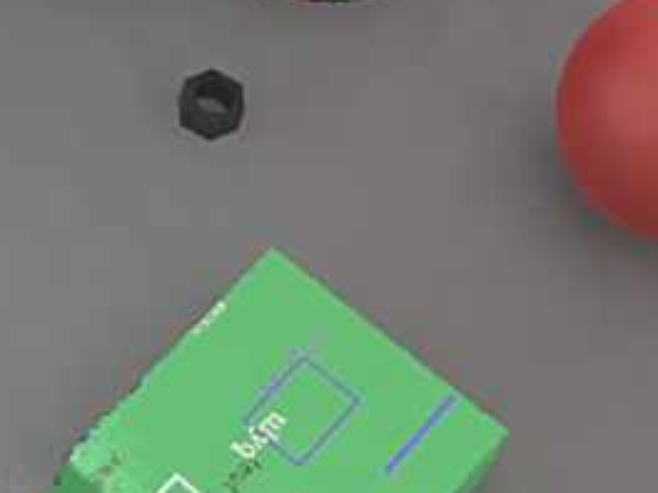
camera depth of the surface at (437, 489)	25.6 inches
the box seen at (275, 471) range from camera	25.2 inches
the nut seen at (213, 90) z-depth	28.5 inches
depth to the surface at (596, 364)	28.0 inches
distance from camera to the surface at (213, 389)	25.6 inches
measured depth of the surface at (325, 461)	25.4 inches
